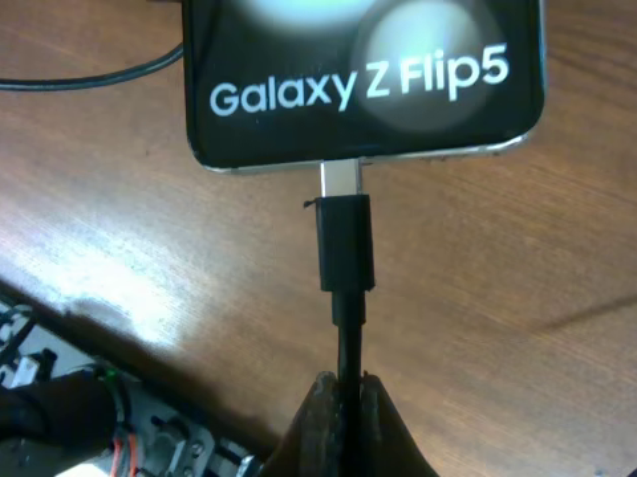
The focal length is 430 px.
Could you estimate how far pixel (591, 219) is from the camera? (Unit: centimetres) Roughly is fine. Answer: Roughly 26 cm
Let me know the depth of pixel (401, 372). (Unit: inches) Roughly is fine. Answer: Roughly 12 in
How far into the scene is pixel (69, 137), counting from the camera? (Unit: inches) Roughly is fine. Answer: Roughly 16 in
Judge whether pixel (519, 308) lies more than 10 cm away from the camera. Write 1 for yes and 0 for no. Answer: 1
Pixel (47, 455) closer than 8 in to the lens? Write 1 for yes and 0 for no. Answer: 0
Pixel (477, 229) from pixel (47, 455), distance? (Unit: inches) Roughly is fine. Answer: Roughly 12 in
